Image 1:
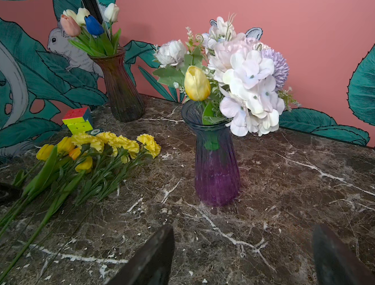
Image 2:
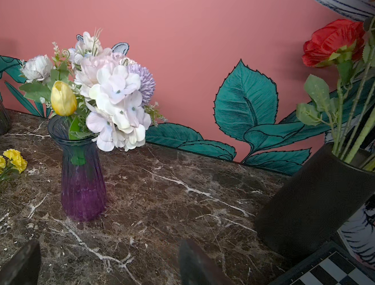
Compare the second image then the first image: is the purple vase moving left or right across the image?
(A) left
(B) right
B
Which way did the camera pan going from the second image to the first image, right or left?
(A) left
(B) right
A
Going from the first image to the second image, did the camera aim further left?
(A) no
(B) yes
A
